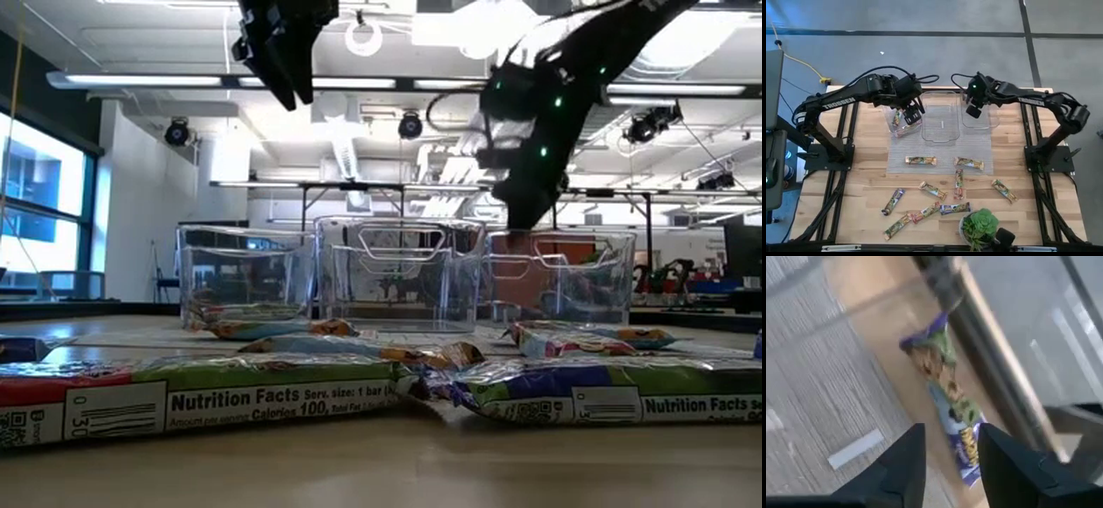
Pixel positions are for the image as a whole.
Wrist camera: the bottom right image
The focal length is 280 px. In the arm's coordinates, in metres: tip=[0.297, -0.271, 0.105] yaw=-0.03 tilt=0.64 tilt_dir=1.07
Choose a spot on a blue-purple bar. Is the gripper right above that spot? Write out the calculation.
Blue-purple bar: at (951, 410)
Going straight down, the gripper lands at: (891, 438)
Offset right in the picture: about 0.043 m
Offset up in the picture: about 0.021 m
Picture right, in the arm's axes = (cos(yaw), sin(yaw)) = (cos(-0.03), sin(-0.03)) = (1.000, -0.030)
Picture up, in the arm's axes = (-sin(yaw), cos(yaw)) = (0.030, 1.000)
Move = offset right * picture right + offset up * picture up = 0.043 * (1.000, -0.030) + 0.021 * (0.030, 1.000) = (0.044, 0.020) m
Goal = tip + move = (0.297, -0.271) + (0.044, 0.020) = (0.341, -0.251) m
Distance to move = sqrt(0.044^2 + 0.020^2) = 0.048 m
Lined up (within 0.02 m)? 0.048 >= 0.02, so no
